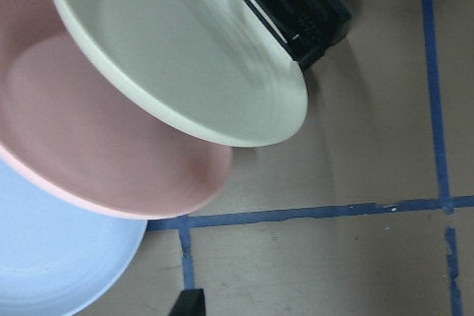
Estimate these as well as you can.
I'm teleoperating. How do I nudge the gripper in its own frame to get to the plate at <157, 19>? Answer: 4.6 inches left / 4.7 inches up / 6.8 inches forward
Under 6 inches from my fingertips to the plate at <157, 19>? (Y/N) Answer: N
